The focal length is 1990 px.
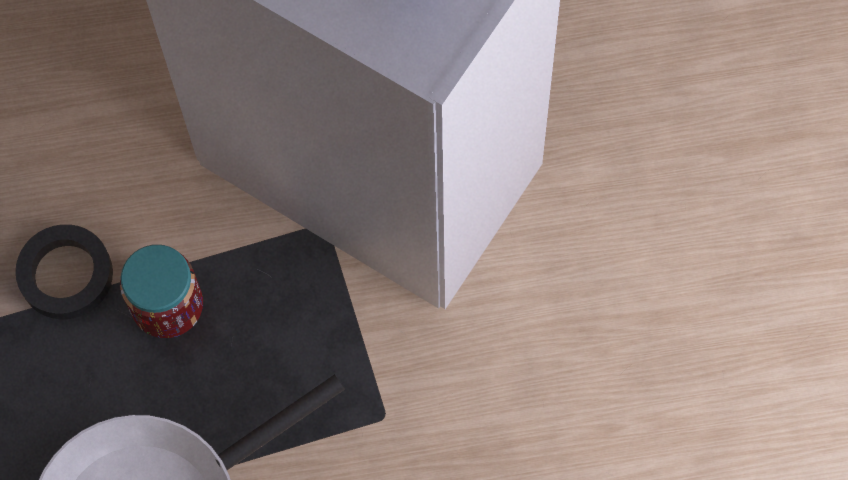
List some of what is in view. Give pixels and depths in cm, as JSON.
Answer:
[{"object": "jar", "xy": [161, 291], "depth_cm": 233.3}]

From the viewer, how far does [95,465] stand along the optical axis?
7.770ft

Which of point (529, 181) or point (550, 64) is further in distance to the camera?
point (529, 181)

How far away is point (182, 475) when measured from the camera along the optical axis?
2363 millimetres

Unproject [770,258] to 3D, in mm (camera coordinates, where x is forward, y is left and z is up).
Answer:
(2451, -427, -23)

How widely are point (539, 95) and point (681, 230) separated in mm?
324

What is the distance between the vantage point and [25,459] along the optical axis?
2.376 meters

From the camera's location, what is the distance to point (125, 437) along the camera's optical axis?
236.5cm

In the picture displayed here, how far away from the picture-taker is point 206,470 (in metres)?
2.352

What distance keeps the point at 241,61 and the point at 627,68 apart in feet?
2.137

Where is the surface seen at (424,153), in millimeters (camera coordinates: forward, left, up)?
(1988, -1, 87)

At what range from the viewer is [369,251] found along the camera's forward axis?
2.397 meters

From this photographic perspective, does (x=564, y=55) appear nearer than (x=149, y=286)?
No

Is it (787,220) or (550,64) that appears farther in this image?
(787,220)

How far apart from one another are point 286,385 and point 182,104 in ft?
1.189

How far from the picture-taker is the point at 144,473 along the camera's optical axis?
7.756ft

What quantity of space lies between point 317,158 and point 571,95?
1.499 ft

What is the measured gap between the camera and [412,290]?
2.433 m
